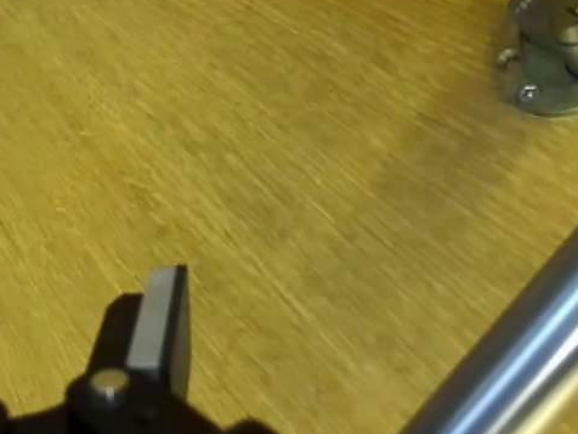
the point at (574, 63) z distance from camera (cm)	27.0
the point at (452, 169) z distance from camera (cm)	29.1
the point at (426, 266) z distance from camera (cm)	28.0
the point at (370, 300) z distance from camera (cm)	28.7
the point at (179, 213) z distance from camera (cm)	36.8
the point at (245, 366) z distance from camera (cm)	30.3
